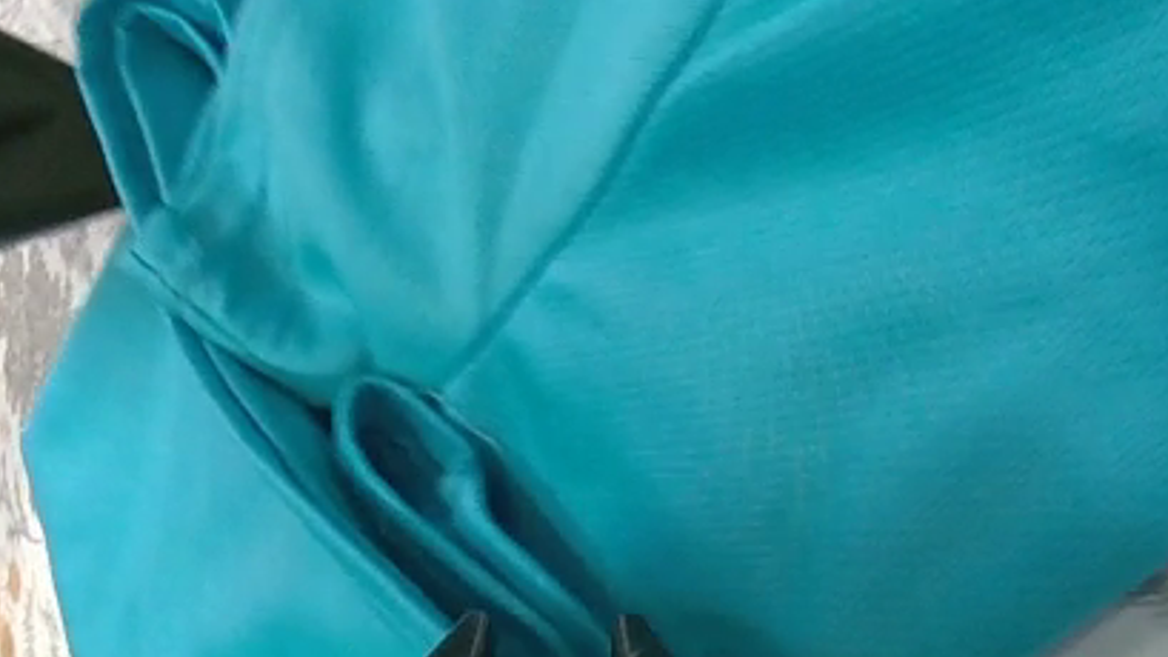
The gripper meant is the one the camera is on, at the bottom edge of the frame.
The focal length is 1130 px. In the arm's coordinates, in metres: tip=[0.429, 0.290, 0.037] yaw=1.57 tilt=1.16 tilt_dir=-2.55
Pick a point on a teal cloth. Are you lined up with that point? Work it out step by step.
Teal cloth: pixel (798, 227)
Spot straight below the gripper: (651, 623)
Error right in the image ≈ 0.026 m
Error up in the image ≈ 0.052 m
Image right, in the arm's axes = (cos(yaw), sin(yaw)) = (cos(1.57), sin(1.57)) = (0.001, 1.000)
Image up, in the arm's axes = (-sin(yaw), cos(yaw)) = (-1.000, 0.001)
Move = error right * image right + error up * image up = 0.026 * (0.001, 1.000) + 0.052 * (-1.000, 0.001) = (-0.052, 0.026) m
New position = tip + move = (0.429, 0.290) + (-0.052, 0.026) = (0.377, 0.316) m
Distance to move = sqrt((-0.052)^2 + 0.026^2) = 0.058 m
Lined up (within 0.02 m)? 0.058 >= 0.02, so no
